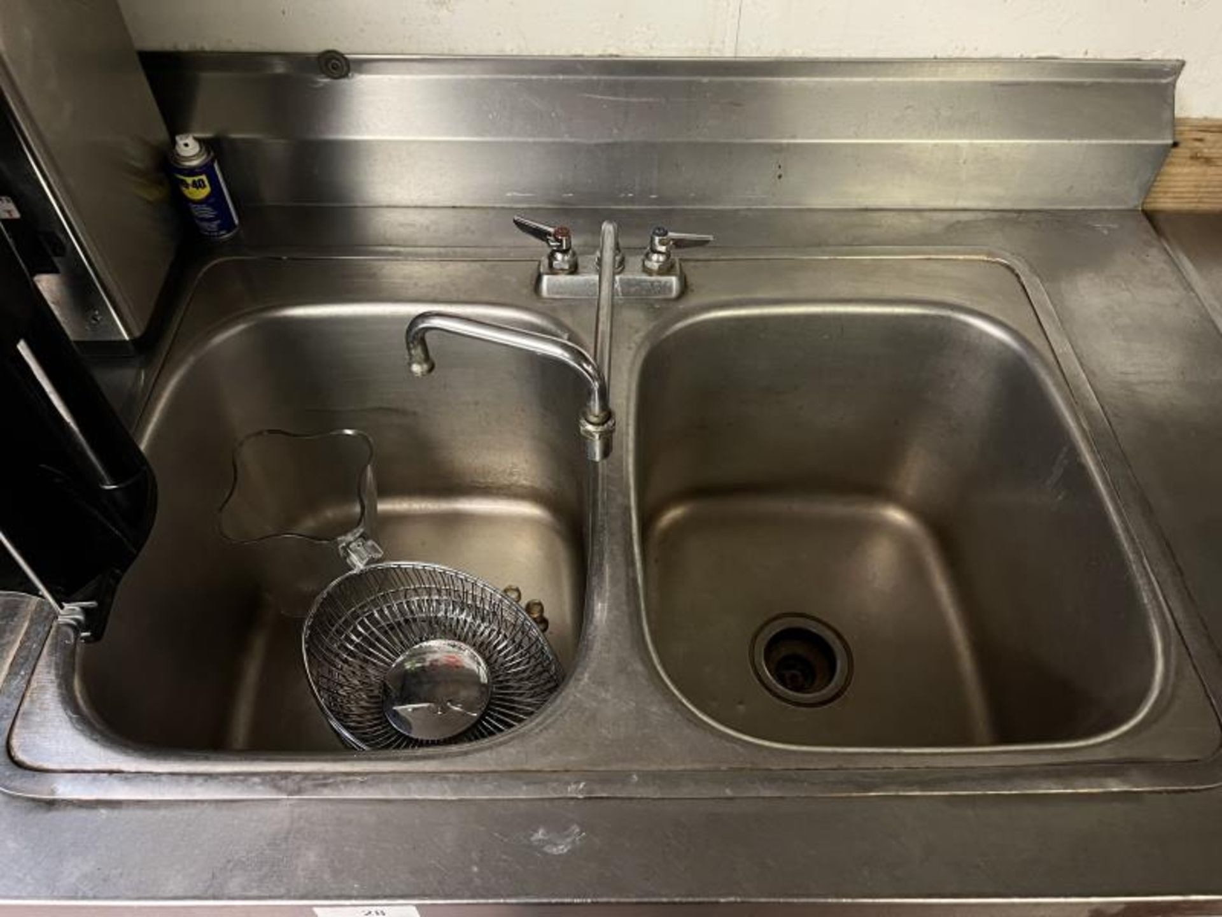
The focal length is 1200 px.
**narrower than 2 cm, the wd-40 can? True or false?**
False

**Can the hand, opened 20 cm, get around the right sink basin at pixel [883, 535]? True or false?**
False

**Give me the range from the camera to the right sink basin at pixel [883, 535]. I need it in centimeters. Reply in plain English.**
About 104.7 cm.

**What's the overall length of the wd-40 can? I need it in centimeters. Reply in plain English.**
Somewhere around 8.9 cm.

